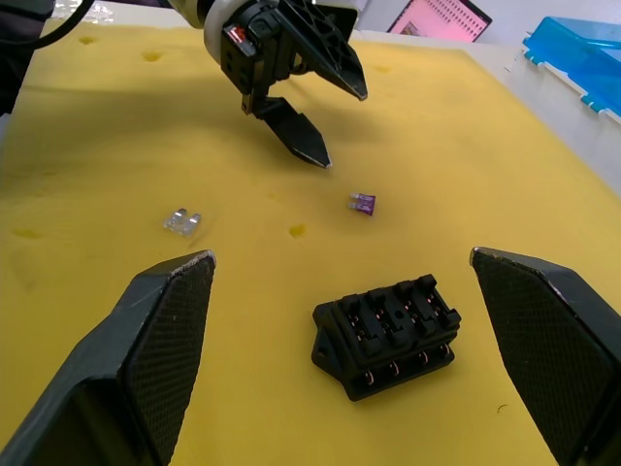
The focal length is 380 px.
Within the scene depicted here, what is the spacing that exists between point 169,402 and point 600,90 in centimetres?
54.0

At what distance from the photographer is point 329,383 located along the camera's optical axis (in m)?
0.19

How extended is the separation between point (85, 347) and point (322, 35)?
22.7 cm

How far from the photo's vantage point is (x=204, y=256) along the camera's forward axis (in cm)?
9.9

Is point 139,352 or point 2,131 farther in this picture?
point 2,131

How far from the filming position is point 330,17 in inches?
10.81

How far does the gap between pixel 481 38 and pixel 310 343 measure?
106.2cm

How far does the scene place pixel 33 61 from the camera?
309 millimetres

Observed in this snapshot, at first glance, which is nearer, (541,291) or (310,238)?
(541,291)

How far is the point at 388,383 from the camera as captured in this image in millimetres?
188

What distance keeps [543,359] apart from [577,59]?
0.52 metres

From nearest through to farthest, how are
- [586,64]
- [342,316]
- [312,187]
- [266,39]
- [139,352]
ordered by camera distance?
[139,352]
[342,316]
[266,39]
[312,187]
[586,64]

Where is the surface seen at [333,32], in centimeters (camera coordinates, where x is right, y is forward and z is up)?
(1.2, 24.0, 12.5)

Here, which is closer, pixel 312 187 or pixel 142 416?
pixel 142 416

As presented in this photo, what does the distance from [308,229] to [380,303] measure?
0.252ft

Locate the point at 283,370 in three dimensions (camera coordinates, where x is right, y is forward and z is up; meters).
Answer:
(-0.015, 0.188, -0.068)

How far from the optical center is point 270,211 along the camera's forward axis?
0.26m

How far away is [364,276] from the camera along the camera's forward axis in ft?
0.78

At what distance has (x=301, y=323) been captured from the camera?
20.7 centimetres

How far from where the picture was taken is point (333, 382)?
190mm

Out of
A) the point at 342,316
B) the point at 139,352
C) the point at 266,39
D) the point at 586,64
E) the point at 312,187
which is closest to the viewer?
the point at 139,352

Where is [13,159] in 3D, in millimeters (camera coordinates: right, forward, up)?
(-190, 238, 45)

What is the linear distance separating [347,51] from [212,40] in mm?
90
